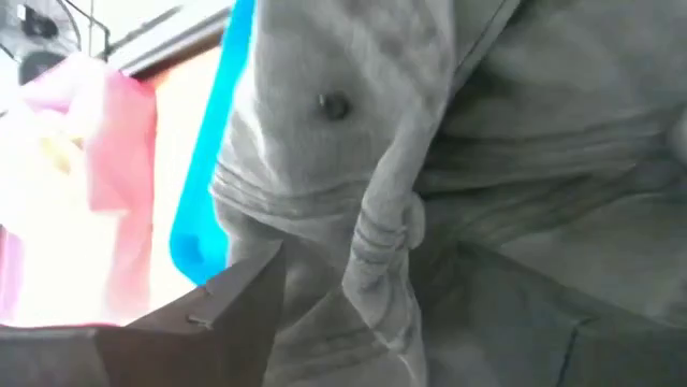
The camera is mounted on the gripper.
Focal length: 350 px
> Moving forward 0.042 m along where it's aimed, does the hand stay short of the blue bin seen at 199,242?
yep
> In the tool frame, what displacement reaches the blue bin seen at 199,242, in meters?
It's 0.102 m to the left, 0.051 m down and 0.103 m forward.
